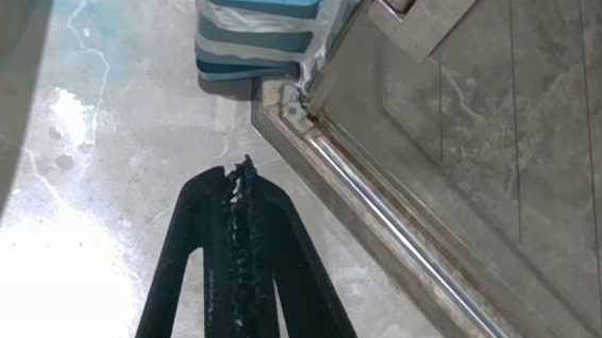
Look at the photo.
Q: distance between pixel column 140, row 2 and pixel column 470, row 50?
A) 694 mm
B) 418 mm
Answer:
B) 418 mm
From where this photo was taken, how far away is pixel column 356, row 140?
A) 154 mm
B) 1411 mm
C) 674 mm
D) 322 mm
Answer:
C) 674 mm
How far back from the lens is pixel column 140, row 2?
A) 759 mm
B) 374 mm
Answer:
A) 759 mm
